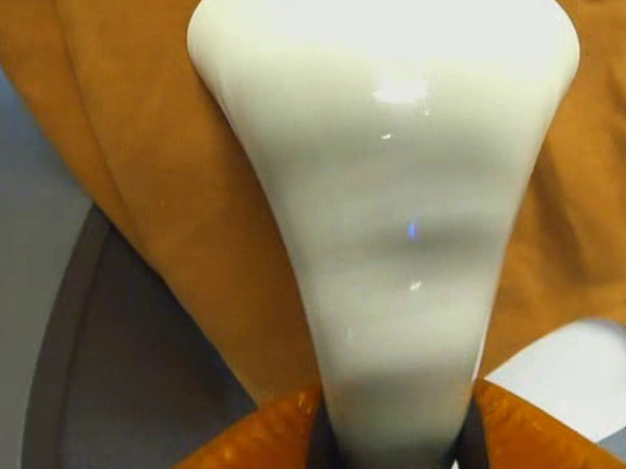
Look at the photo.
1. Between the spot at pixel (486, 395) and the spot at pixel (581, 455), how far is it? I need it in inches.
I'd say 1.6 inches.
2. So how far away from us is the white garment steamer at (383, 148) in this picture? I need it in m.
I'd estimate 0.101 meters.
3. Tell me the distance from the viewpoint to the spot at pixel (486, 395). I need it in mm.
Roughly 126 millimeters.
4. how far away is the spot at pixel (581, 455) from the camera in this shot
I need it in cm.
Somewhere near 8.6 centimeters.
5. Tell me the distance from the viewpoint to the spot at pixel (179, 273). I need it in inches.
The spot at pixel (179, 273) sits about 6.7 inches away.
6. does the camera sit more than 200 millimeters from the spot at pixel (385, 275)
No
